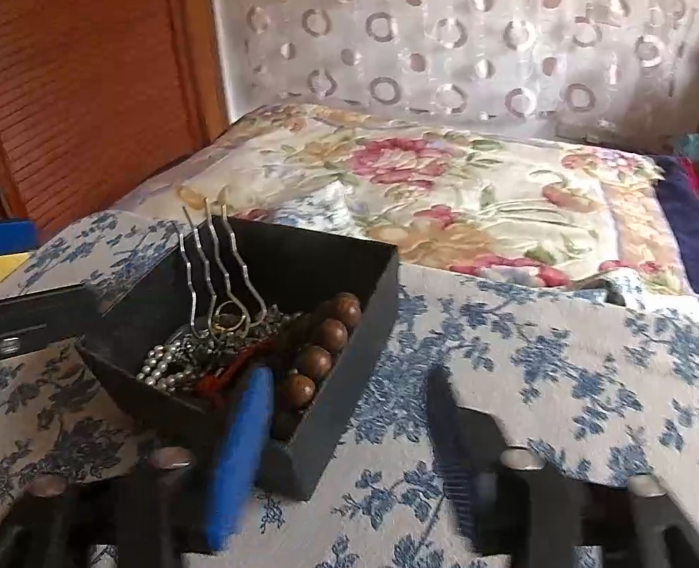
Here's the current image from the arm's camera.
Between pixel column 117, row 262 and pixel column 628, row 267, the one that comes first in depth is pixel column 117, row 262.
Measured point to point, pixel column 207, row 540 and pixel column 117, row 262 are 33.5 cm apart.
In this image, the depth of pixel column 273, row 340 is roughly 22.4 cm.
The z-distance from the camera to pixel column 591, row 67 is 152.3 cm.
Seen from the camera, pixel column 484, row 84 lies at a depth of 177.1 cm.
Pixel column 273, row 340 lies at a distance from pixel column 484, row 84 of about 193.2 cm.
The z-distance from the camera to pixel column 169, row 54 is 108.6 cm.
